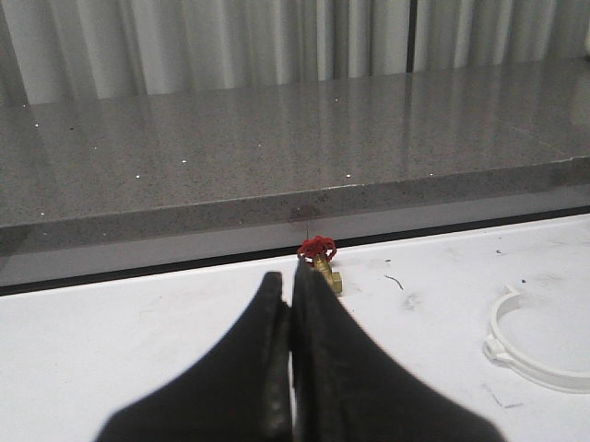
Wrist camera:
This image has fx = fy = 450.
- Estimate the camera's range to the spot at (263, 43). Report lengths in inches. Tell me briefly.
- Close to 45.6 inches.
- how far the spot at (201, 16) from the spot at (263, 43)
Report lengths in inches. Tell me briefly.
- ~6.4 inches
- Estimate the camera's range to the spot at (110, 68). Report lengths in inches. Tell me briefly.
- I'd estimate 43.6 inches.
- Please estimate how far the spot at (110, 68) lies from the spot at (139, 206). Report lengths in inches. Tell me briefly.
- About 26.7 inches.
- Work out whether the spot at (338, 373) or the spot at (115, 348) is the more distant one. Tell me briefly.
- The spot at (115, 348), I'd say.
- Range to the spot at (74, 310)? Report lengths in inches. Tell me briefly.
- It's about 21.4 inches away.
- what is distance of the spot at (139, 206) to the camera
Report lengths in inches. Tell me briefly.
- Around 22.6 inches.
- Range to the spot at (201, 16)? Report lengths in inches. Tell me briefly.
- The depth is 43.4 inches.
